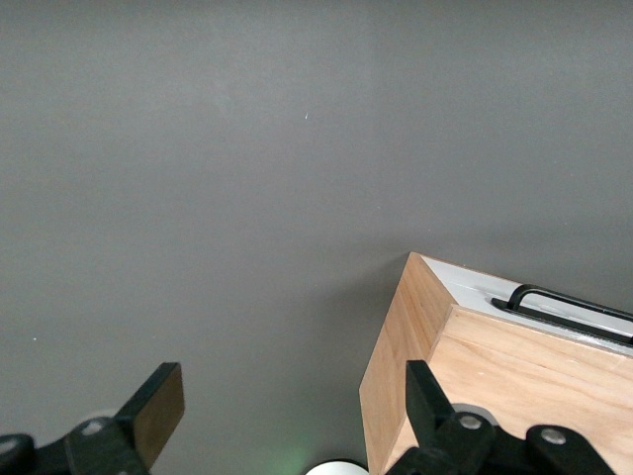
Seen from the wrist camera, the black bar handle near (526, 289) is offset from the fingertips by 24 centimetres to the right.
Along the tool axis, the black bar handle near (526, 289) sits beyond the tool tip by 26 centimetres.
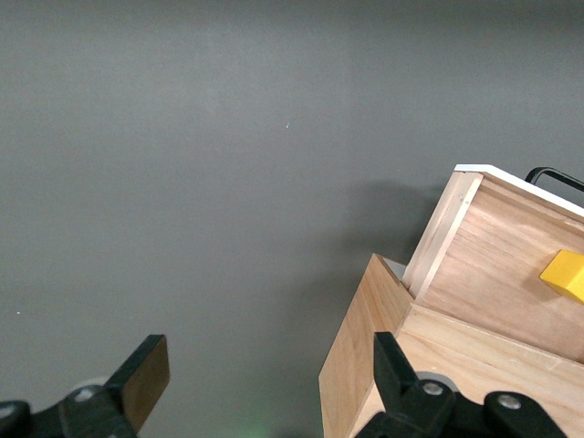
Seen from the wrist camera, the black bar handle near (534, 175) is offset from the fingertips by 30 centimetres to the right.
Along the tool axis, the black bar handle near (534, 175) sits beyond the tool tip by 27 centimetres.
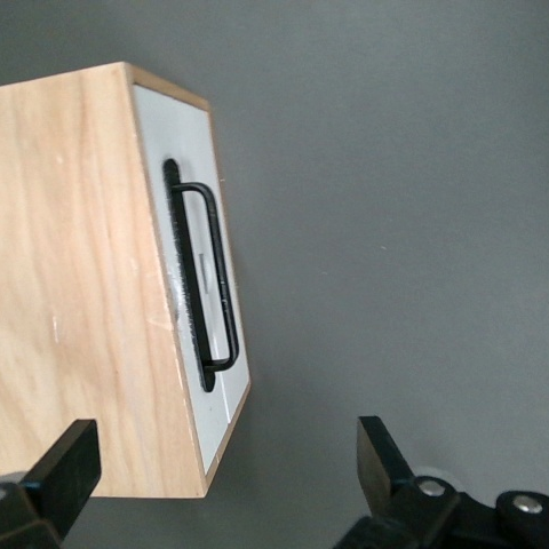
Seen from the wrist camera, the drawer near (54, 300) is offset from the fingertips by 15 centimetres to the left.
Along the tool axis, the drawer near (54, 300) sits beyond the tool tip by 19 centimetres.
